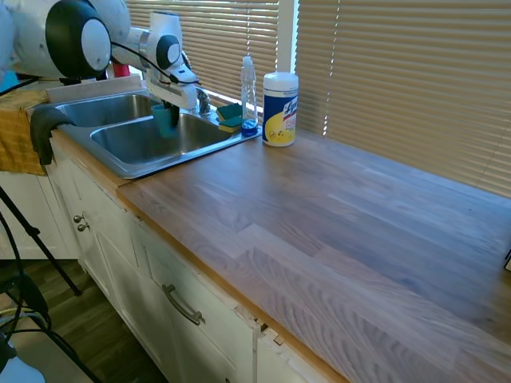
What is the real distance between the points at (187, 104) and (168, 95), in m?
0.085
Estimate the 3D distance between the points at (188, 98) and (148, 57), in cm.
15.8
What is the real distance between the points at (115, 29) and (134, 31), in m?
0.206
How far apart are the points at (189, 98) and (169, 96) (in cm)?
8.8
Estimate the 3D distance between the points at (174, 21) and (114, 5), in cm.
30.1
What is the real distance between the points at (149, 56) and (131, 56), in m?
0.052
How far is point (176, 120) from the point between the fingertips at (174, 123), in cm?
1.8
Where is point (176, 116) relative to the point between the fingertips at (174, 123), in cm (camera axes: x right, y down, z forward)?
1.2, -1.5, -2.5
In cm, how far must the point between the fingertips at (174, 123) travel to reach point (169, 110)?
5.0
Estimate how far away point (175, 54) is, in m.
0.823
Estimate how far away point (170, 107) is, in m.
0.994
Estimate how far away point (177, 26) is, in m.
0.838
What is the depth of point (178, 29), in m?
0.844
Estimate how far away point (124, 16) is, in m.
0.581
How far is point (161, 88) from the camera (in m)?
0.964
